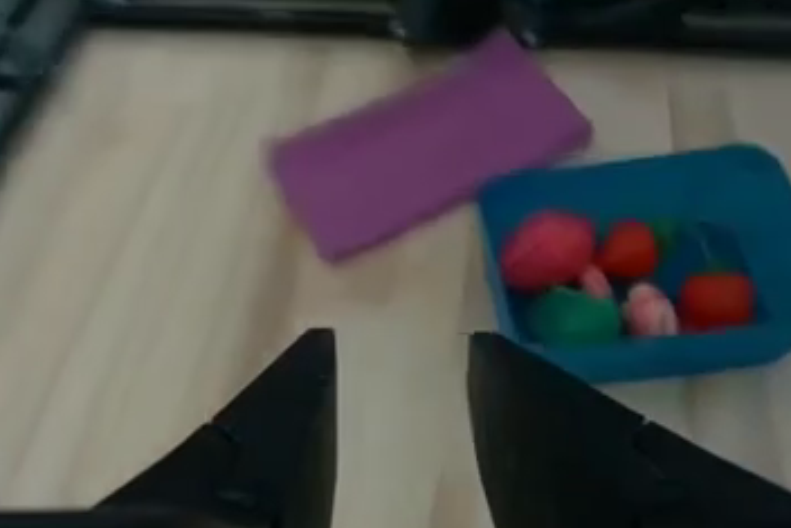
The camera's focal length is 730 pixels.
> Estimate the small red fruit @ 628,259's real width, not how big it looks in the image. Tell me briefly.
0.033 meters wide.
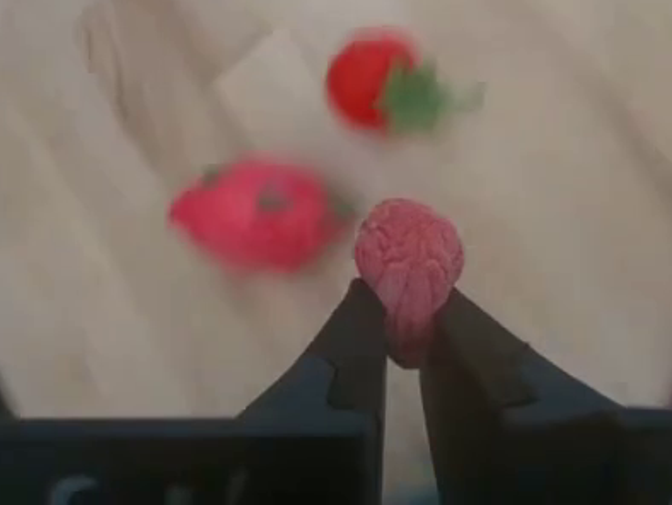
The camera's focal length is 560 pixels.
> Estimate the strawberry @ 258,214's real width, not how big it looks in the image. Tell me briefly.
0.053 meters wide.
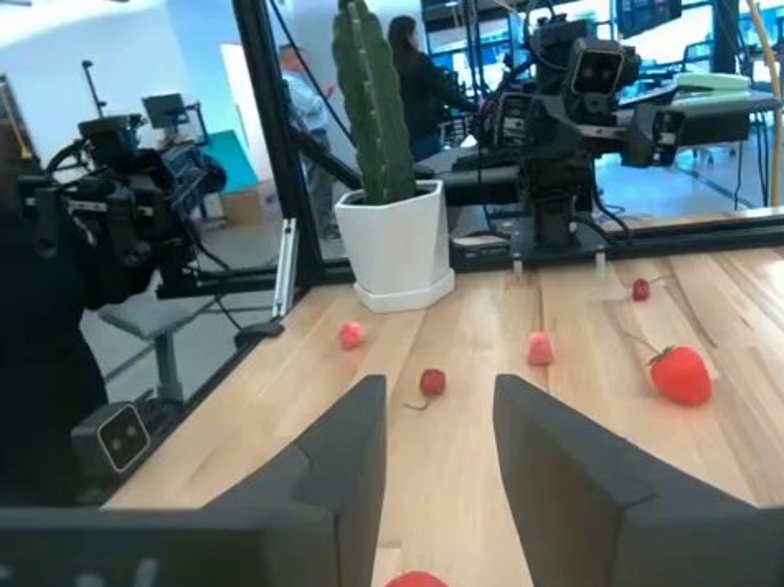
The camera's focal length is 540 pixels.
> Estimate the red strawberry @ 677,368's real width, not how big it looks in the image. Tell me briefly.
0.036 meters wide.
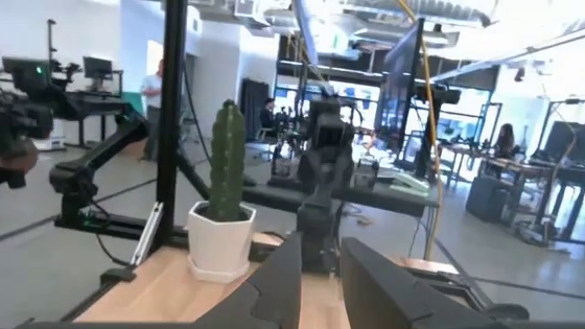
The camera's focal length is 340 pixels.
> Estimate the cactus's real width, not how big it looks in the image. Tell me briefly.
0.063 meters wide.
